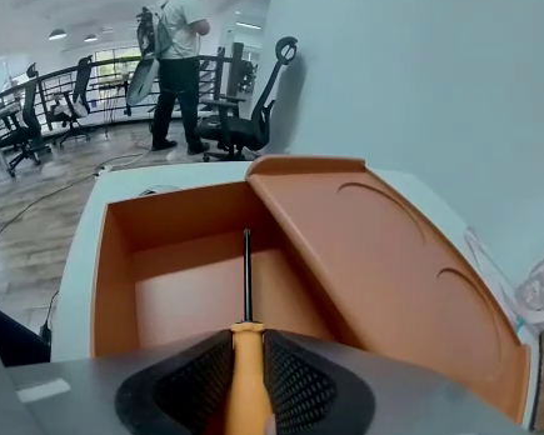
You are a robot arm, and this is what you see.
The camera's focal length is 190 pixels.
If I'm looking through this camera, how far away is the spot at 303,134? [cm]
133.1 cm
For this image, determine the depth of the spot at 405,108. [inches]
26.5 in
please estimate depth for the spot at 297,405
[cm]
6.1 cm
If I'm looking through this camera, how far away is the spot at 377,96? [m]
0.784 m
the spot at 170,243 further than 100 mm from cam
yep
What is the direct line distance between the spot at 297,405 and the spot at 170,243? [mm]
148 mm
